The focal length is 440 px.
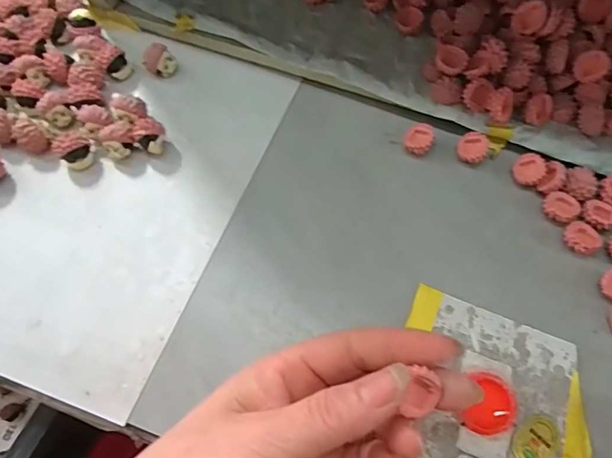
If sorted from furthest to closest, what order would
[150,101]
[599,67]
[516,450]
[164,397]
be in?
[150,101]
[599,67]
[164,397]
[516,450]

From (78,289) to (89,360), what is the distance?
4.2cm

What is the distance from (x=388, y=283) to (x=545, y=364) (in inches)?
3.78

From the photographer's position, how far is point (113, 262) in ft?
0.874

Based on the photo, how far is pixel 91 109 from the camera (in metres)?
0.291

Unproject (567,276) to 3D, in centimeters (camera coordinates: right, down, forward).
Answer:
(15.7, 2.8, 25.5)

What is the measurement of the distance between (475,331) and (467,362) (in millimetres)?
19

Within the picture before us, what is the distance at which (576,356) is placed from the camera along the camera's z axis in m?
0.233

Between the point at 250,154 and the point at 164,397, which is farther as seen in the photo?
the point at 250,154

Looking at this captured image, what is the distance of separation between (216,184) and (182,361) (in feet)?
0.365

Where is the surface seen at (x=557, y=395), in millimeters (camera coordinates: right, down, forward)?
(134, 89, 225)

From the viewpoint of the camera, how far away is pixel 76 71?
12.02 inches

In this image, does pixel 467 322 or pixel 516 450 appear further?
pixel 467 322

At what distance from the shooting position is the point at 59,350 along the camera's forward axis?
246mm

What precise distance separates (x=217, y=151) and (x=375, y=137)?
0.106 metres

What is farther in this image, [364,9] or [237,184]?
[364,9]

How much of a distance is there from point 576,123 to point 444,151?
0.281ft

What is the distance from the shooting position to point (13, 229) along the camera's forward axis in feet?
0.912

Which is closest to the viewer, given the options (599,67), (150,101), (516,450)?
(516,450)

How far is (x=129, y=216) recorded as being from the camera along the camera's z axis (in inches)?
11.04

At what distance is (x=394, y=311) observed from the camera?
247mm

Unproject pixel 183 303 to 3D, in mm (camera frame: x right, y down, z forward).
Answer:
(-70, 43, 258)

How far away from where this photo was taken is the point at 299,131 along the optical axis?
0.305 metres
